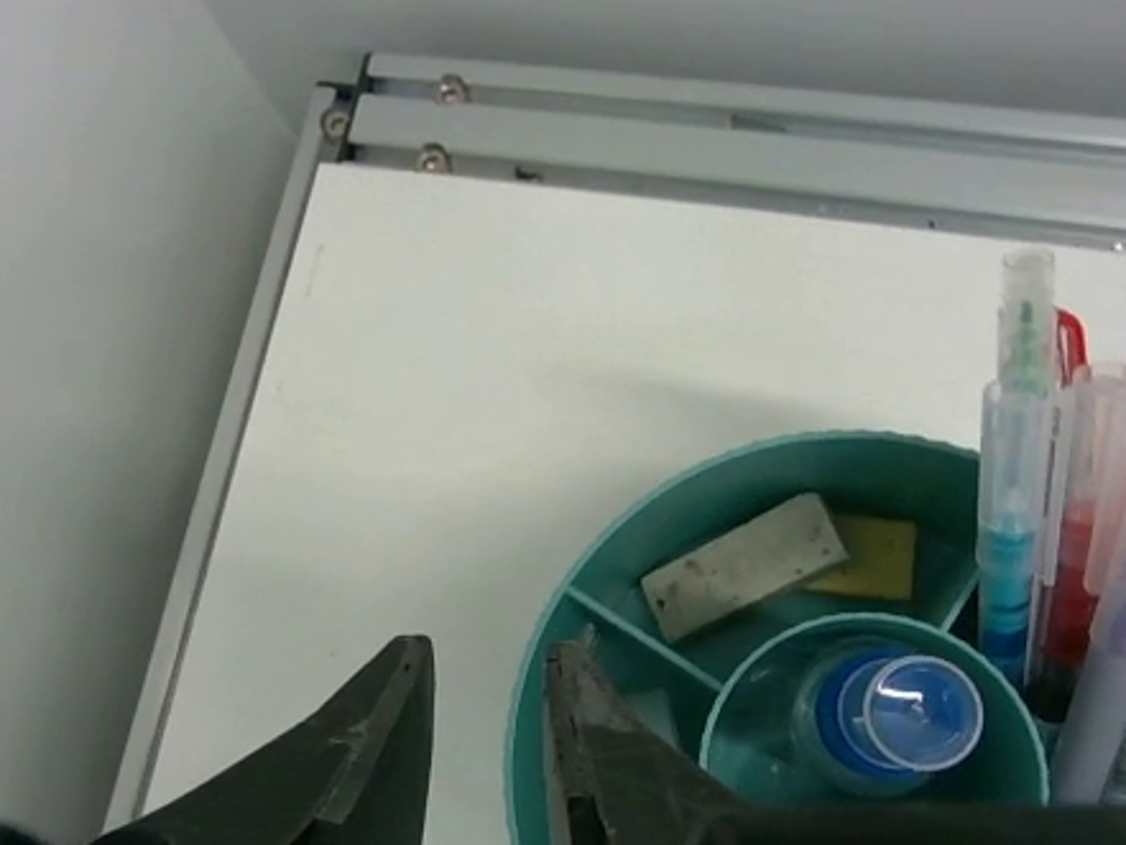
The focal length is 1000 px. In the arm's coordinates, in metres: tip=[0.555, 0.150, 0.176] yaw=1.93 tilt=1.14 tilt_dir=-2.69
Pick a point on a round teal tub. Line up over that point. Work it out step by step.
Round teal tub: pixel (864, 473)
Spot straight below the gripper: (607, 733)
Gap right in the image ≈ 0.070 m
Gap up in the image ≈ 0.053 m
Image right, in the arm's axes = (cos(yaw), sin(yaw)) = (cos(1.93), sin(1.93)) = (-0.352, 0.936)
Image up, in the arm's axes = (-sin(yaw), cos(yaw)) = (-0.936, -0.352)
Move = gap right * image right + gap up * image up = 0.070 * (-0.352, 0.936) + 0.053 * (-0.936, -0.352) = (-0.074, 0.047) m
Target = tip + move = (0.555, 0.150) + (-0.074, 0.047) = (0.481, 0.197) m
Length of the move = sqrt((-0.074)^2 + 0.047^2) = 0.088 m
Lined up to begin with (within 0.02 m)? 0.088 >= 0.02, so no
